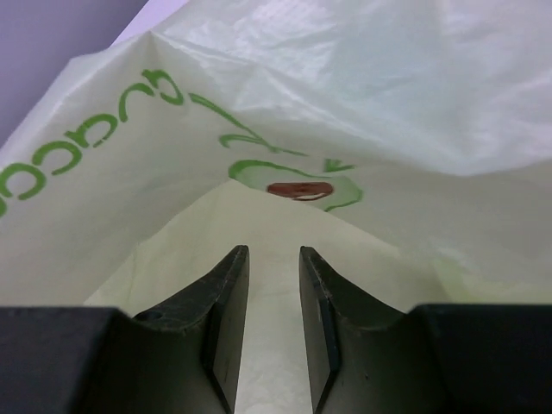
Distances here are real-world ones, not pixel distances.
Measured point to point, the point at <271, 348> and the point at <364, 239> are 83 millimetres apart.
In this image, the point at <122, 291> is behind the point at <203, 304> by roughly 176 millimetres.
Along the camera's viewing axis, the point at <271, 348> is 194 millimetres out.
From where the picture was taken, the point at <228, 315> is about 96 millimetres away.
Looking through the camera, the point at <180, 264> is about 245 millimetres away.
The camera is separated from the point at <364, 239> by 198 millimetres.
The image puts the point at <429, 280> at a depth of 175 millimetres.
